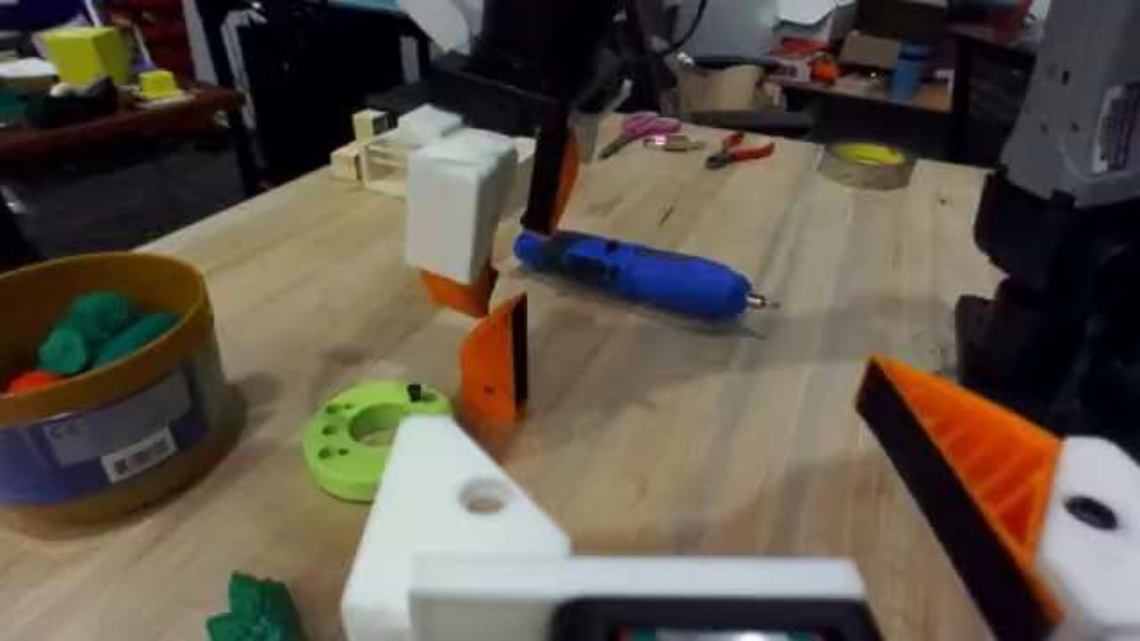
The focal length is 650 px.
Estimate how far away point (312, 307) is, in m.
0.528
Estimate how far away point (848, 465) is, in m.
0.394
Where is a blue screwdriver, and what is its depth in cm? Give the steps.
Position in the image: (679, 283)
Endpoints: (515, 249), (770, 302)
Size in the image = sqrt((770 - 515)**2 + (302 - 249)**2) = 260 px
Actual size ~ 22.1 cm
Distance = focal length * actual size / size in the image = 650 * 22.1 / 260 = 55.3 cm
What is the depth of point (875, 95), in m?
1.856
